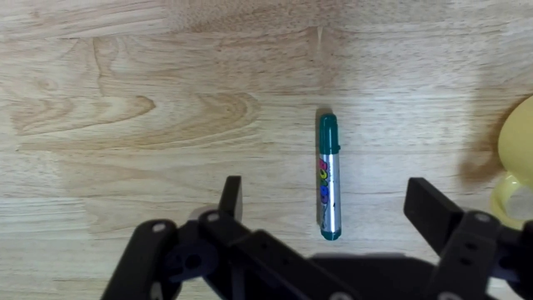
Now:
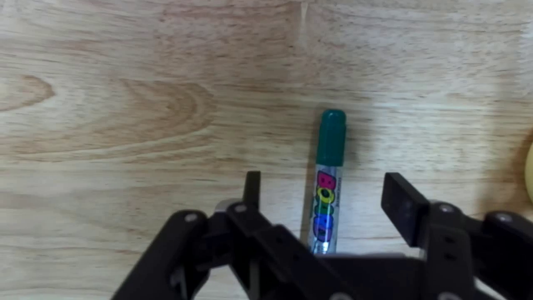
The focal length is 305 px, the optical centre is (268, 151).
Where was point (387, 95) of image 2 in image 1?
[386, 90]
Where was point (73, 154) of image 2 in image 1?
[171, 144]
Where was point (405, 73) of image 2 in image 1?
[400, 73]
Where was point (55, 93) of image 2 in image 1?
[156, 105]
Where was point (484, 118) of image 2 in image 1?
[465, 103]
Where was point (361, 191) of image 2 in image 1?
[366, 161]
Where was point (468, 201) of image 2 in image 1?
[450, 165]
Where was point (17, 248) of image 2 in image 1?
[144, 202]
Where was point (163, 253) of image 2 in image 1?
on the gripper
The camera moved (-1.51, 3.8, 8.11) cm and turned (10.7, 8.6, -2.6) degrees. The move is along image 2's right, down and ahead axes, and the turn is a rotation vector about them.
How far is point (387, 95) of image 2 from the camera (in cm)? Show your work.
In image 1: (386, 90)
Lens distortion: small
With the camera's turn undone = (386, 90) rotated by (-10.7, -8.6, 2.6) degrees = (335, 153)
Parallax in y = 153 - 95 = 58 px
Pixels from centre = 153 - 151 = 2 px
Depth = (focal length × move down - pixels from centre × move ahead) / parallax = (305 × 3.8 - 2 × 8.11) / 58 = (1159 - 16.22) / 58 = 1142.78 / 58 = 19.7 cm
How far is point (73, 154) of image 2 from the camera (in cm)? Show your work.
In image 1: (171, 144)
Lens distortion: small
With the camera's turn undone = (171, 144) rotated by (-10.7, -8.6, 2.6) degrees = (115, 197)
Parallax in y = 197 - 154 = 43 px
Pixels from centre = 197 - 151 = 46 px
Depth = (focal length × move down - pixels from centre × move ahead) / parallax = (305 × 3.8 - 46 × 8.11) / 43 = (1159 - 373.06) / 43 = 785.94 / 43 = 18.3 cm
